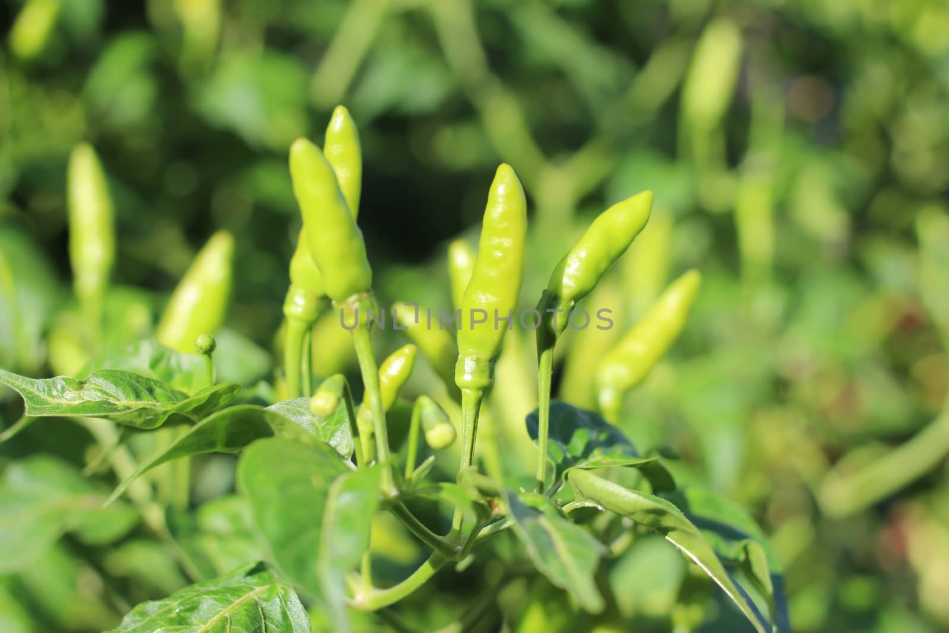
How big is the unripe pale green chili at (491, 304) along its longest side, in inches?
Lengthwise, the unripe pale green chili at (491, 304) comes in at around 2.4 inches.
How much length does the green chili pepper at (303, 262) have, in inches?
Physically, the green chili pepper at (303, 262) is about 2.1 inches in length.
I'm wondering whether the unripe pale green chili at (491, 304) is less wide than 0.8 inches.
yes
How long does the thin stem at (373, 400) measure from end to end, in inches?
The real-world length of the thin stem at (373, 400) comes to approximately 1.0 inches.
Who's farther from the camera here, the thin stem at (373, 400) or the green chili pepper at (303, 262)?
Depth comparison of the thin stem at (373, 400) and the green chili pepper at (303, 262): the farther is the green chili pepper.
